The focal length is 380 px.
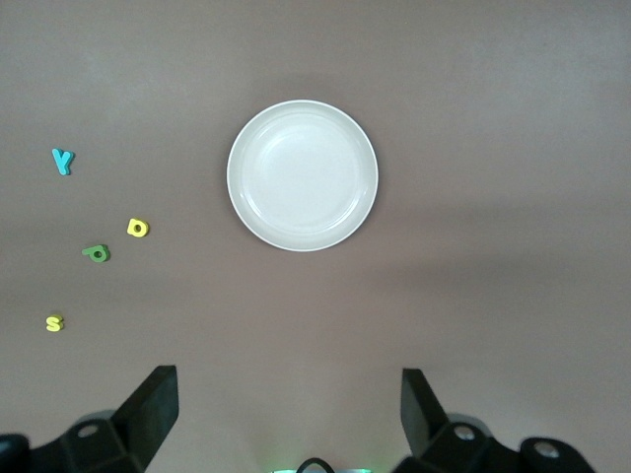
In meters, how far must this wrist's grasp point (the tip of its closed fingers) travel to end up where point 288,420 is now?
0.53

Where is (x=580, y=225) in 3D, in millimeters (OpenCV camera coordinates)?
(378, -19, 545)

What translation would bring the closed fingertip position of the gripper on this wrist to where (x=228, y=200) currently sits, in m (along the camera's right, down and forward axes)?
(-0.114, -0.112, 0.369)

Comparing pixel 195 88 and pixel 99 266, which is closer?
pixel 195 88

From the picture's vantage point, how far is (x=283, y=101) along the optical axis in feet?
1.63

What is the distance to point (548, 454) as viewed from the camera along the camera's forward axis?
0.09 metres

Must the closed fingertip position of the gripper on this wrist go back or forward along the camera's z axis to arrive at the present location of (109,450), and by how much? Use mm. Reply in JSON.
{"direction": "back", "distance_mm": 64}

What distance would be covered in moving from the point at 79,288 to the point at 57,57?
0.32 meters

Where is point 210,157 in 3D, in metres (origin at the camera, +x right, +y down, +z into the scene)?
(-0.146, -0.110, 0.516)

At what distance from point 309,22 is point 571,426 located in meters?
0.75

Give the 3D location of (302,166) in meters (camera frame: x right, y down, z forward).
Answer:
(-0.021, -0.097, 0.514)

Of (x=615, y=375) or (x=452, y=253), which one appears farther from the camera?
(x=615, y=375)

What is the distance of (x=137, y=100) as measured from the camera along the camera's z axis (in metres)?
0.49

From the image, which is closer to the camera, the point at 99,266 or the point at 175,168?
the point at 175,168

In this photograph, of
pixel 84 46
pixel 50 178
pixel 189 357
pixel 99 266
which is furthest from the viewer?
pixel 189 357

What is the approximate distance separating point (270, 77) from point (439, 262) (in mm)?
347

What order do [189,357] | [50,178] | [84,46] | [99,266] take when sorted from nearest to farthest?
[84,46] < [50,178] < [99,266] < [189,357]

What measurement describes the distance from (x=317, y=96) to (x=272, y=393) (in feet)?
1.51

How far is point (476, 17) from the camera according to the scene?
1.555ft

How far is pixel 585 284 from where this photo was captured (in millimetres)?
569

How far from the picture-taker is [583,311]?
58.1 cm

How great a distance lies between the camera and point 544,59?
48.8 cm

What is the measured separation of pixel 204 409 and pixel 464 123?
592 millimetres

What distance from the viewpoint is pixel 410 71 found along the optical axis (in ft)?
1.61

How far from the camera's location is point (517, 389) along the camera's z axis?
61.7 cm

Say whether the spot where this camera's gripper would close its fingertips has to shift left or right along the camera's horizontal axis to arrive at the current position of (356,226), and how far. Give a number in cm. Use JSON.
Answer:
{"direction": "right", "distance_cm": 6.3}

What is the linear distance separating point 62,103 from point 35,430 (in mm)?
533
